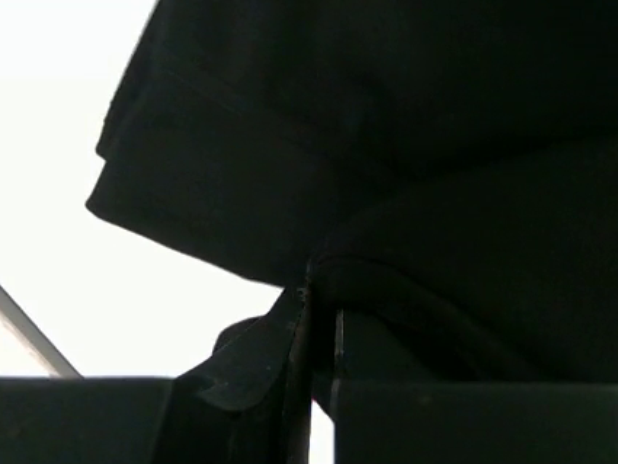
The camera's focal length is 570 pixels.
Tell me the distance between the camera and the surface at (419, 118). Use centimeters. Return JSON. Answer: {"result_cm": 17.3}
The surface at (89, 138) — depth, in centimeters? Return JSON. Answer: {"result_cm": 23.6}
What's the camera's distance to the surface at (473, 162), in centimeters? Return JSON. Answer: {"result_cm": 17.1}
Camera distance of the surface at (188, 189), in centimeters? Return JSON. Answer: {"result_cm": 20.9}
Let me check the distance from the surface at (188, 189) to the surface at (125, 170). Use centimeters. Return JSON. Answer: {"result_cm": 2.4}
